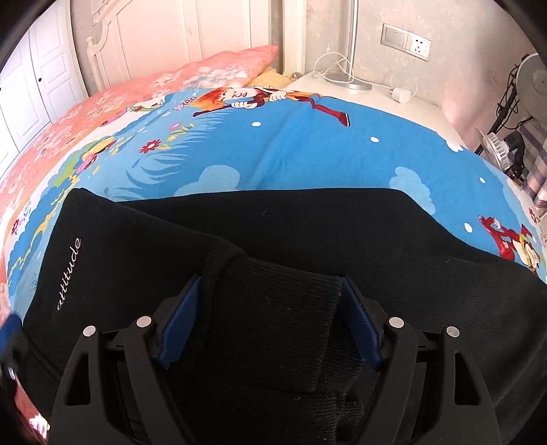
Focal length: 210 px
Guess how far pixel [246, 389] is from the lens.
7 cm.

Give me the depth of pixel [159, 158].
The camera is 23 cm from pixel [159, 158].

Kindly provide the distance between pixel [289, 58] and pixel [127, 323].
About 81 cm, straight-line.

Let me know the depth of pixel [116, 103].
The depth is 55 cm.

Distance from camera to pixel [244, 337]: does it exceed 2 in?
yep

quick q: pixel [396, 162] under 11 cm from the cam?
nope

